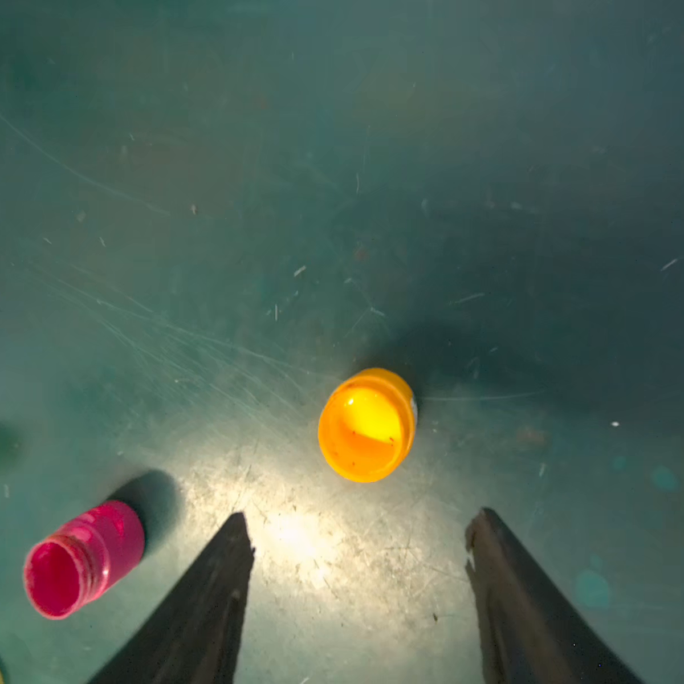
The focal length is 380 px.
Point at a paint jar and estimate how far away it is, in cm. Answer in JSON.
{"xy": [76, 564], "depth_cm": 15.7}
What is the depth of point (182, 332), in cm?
18.3
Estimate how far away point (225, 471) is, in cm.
17.8
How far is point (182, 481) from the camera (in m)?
0.183
